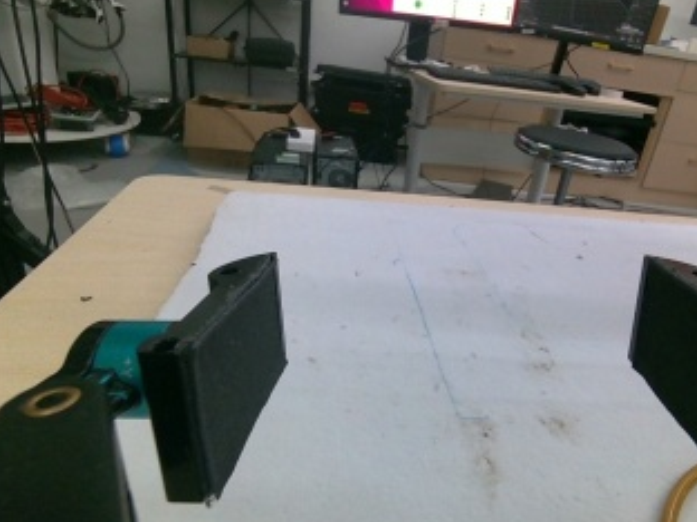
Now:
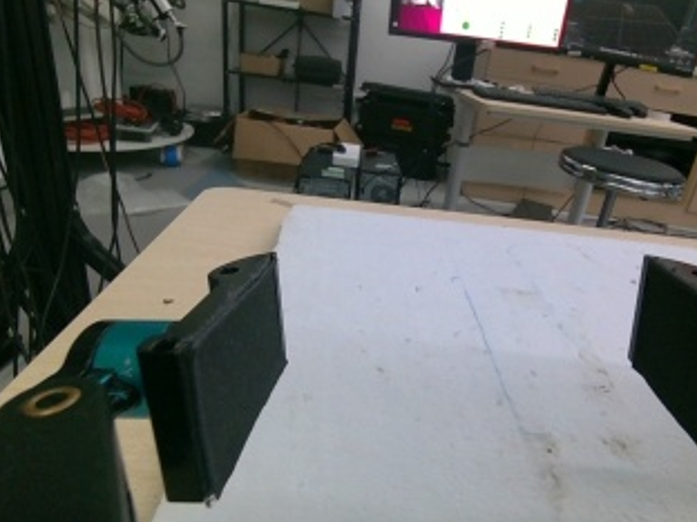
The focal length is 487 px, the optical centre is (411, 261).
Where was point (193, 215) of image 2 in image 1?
[120, 205]
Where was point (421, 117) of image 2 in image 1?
[378, 99]
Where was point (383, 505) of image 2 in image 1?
[305, 505]
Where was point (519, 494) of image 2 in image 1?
[452, 482]
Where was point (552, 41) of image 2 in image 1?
[506, 19]
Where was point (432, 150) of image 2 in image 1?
[390, 133]
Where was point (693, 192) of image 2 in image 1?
[647, 168]
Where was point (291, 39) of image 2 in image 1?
[240, 20]
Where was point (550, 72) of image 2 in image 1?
[505, 51]
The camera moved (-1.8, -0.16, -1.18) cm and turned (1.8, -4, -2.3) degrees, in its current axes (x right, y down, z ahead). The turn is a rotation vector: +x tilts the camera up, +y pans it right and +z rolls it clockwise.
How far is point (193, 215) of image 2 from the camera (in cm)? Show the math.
Same point in image 1: (120, 205)
Lens distortion: small
Corrected for the turn = (120, 205) rotated by (-1.8, 4, 2.3) degrees = (167, 212)
Shift in x = 167 - 193 = -26 px
Pixels from centre = 167 - 411 = -244 px
Depth = (focal length * move right - pixels from centre * move ahead) / shift = (487 * (-1.8) - (-244) * (-1.18)) / (-26) = (-876.6 - 287.92) / (-26) = -1164.52 / (-26) = 44.8 cm
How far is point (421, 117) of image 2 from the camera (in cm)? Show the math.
Same point in image 1: (378, 99)
Lens distortion: small
Corrected for the turn = (378, 99) rotated by (-1.8, 4, 2.3) degrees = (418, 116)
Shift in x = 418 - 421 = -3 px, too small to triangulate
Depth: about 274.5 cm
